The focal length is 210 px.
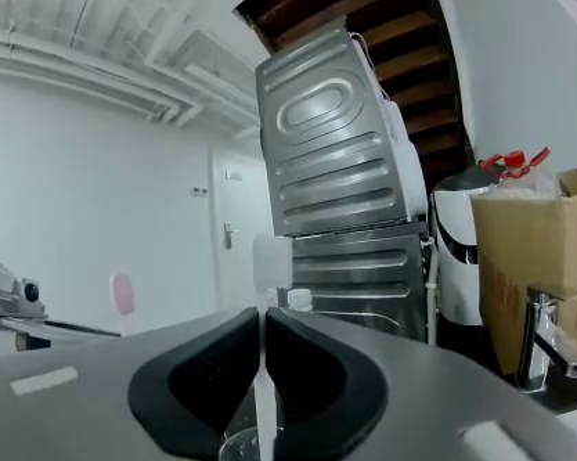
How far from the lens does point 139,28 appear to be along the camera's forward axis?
3.096 feet

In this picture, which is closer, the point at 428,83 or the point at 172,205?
the point at 428,83

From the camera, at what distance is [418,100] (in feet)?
4.508

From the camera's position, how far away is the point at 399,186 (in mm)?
575

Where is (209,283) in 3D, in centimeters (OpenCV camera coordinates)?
(-84.0, 58.5, 215.8)

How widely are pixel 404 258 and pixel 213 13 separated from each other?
1.742 metres

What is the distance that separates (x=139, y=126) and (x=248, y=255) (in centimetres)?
195.7

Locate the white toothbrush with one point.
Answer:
(271, 260)

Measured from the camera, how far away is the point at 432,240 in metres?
0.615

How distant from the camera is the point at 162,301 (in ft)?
5.628

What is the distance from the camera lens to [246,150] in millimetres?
2826

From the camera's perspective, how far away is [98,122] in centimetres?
126.1

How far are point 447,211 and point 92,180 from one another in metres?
2.556

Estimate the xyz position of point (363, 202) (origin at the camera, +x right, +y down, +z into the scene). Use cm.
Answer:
(23.2, -8.2, 63.2)

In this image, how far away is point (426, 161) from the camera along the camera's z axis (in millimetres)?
1958

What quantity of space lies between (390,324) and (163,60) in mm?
2180

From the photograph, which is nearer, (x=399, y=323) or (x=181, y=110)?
(x=399, y=323)

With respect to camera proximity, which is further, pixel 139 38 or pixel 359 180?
pixel 139 38
